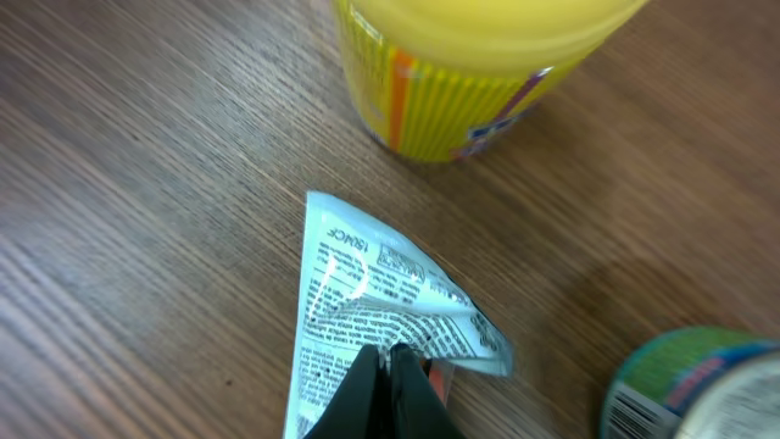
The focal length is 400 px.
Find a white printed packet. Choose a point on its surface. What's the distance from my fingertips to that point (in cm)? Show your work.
Where the fingertips would meet: pixel (385, 363), depth ≈ 9.5 cm
White printed packet: pixel (365, 287), depth ≈ 12.3 cm
Ahead = object depth − fingertip depth = 12.3 − 9.5 = 2.8 cm
Right of the fingertips ≈ -0.6 cm
Down from the fingertips ≈ -1.3 cm
Distance = √(ahead² + right² + down²) = √(2.8² + (-0.6)² + (-1.3)²) = 3.1 cm
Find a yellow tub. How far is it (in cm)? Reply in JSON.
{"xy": [474, 73], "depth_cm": 6.5}
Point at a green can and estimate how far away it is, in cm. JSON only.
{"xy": [706, 390], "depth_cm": 10.1}
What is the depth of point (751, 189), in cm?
13.6
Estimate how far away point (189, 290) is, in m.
0.134
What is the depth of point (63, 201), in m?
0.136
